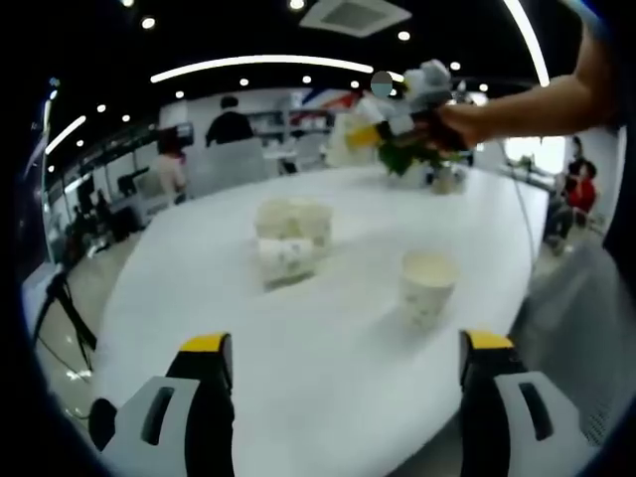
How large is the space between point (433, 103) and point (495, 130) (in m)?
0.116

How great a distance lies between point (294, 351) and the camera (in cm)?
21.7

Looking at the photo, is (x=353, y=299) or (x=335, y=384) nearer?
(x=335, y=384)

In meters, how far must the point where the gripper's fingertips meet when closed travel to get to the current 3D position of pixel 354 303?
0.164

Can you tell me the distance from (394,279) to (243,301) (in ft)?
0.770

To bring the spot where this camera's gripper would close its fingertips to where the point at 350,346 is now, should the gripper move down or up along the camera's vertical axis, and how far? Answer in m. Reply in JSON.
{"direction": "down", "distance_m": 0.066}

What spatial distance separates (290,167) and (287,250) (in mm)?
2775

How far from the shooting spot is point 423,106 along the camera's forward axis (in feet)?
0.807

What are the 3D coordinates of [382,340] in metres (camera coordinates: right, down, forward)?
(0.050, 0.112, 0.227)

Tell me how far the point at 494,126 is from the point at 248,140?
116.0 centimetres

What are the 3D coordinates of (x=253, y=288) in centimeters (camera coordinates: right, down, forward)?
(-13.7, 7.1, 31.5)

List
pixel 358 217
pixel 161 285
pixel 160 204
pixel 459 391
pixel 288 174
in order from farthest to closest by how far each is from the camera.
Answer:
pixel 288 174
pixel 160 204
pixel 358 217
pixel 161 285
pixel 459 391

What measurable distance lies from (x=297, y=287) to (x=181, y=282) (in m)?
0.240

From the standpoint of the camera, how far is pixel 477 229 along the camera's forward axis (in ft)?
1.571

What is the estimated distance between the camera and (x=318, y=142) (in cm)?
284.4

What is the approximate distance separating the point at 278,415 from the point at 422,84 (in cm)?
43.9

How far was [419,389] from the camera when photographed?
6.52 inches

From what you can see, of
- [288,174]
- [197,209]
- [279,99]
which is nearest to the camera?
[197,209]

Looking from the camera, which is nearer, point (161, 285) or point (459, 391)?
point (459, 391)

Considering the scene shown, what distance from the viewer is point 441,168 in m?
0.729

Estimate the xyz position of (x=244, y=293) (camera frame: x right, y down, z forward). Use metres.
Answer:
(-0.148, 0.077, 0.304)

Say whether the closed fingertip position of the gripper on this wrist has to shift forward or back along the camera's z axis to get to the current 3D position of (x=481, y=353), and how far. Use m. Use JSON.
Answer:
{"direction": "back", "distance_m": 0.051}

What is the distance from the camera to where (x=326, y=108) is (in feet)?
16.137

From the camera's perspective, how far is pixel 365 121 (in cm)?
29.2

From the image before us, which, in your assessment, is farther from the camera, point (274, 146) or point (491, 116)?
point (274, 146)

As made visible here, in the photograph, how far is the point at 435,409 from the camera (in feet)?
0.463

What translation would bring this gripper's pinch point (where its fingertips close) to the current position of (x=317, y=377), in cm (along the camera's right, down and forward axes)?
(-2.0, 8.7, 6.3)
